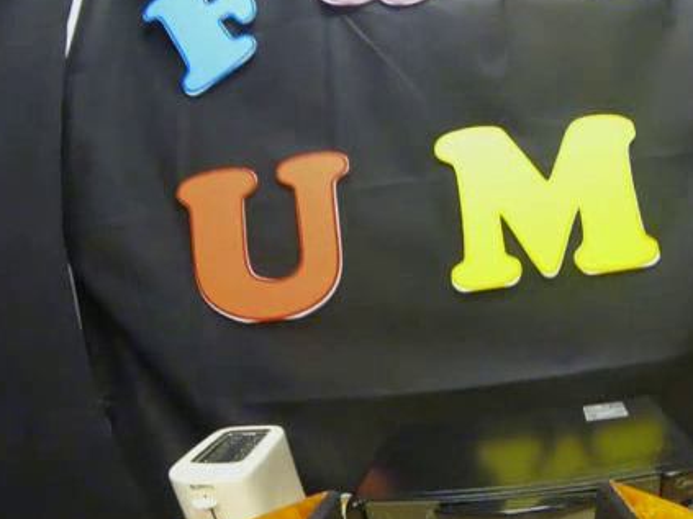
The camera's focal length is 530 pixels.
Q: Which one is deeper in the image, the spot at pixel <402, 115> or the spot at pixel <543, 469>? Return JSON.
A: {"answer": "spot at pixel <402, 115>"}
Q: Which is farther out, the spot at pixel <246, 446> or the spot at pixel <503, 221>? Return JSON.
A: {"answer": "spot at pixel <503, 221>"}
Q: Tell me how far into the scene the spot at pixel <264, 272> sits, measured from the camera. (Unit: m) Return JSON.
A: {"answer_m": 0.846}
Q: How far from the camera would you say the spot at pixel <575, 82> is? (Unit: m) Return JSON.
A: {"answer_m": 0.755}
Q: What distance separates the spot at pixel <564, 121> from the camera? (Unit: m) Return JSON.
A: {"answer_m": 0.762}
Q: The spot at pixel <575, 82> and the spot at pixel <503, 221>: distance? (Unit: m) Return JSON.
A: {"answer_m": 0.297}
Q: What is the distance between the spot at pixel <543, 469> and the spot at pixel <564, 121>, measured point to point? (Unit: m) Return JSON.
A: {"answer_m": 0.618}
